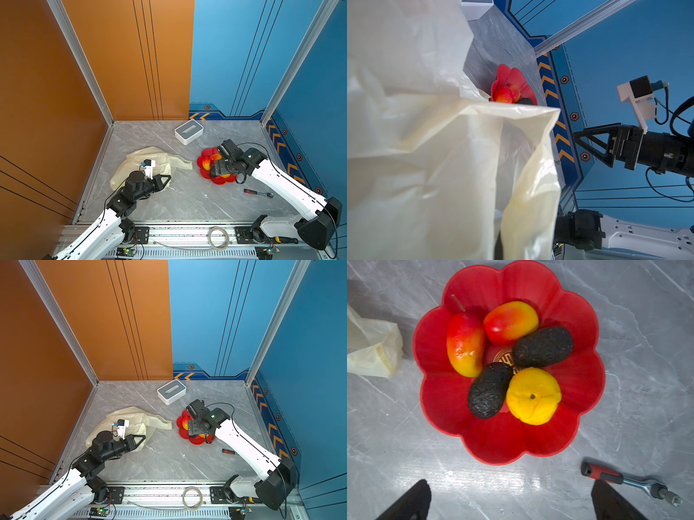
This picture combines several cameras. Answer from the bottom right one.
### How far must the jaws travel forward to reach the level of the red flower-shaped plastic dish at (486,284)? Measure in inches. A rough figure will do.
Around 8 inches to go.

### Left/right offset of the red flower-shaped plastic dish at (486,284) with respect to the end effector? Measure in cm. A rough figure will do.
Roughly 3 centimetres to the left for the red flower-shaped plastic dish at (486,284).

